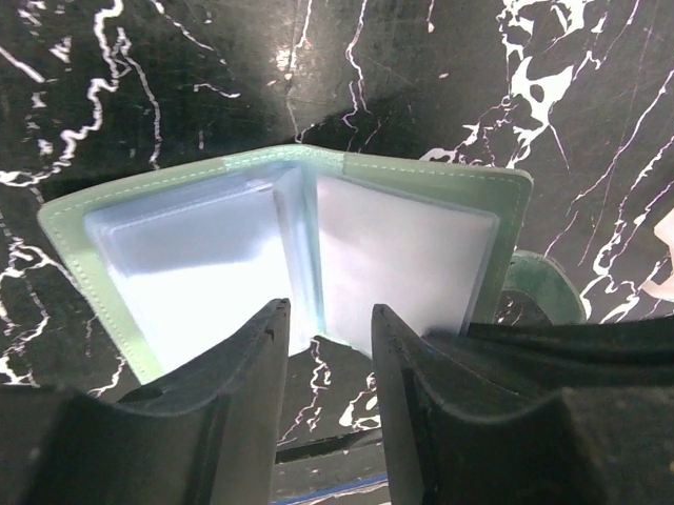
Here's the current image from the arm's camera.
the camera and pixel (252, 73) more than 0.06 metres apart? Yes.
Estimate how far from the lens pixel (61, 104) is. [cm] 12.6 centimetres.
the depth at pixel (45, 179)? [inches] 5.4 inches.
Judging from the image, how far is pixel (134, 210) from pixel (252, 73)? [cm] 5.9 centimetres.
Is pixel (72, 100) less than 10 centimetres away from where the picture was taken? No.
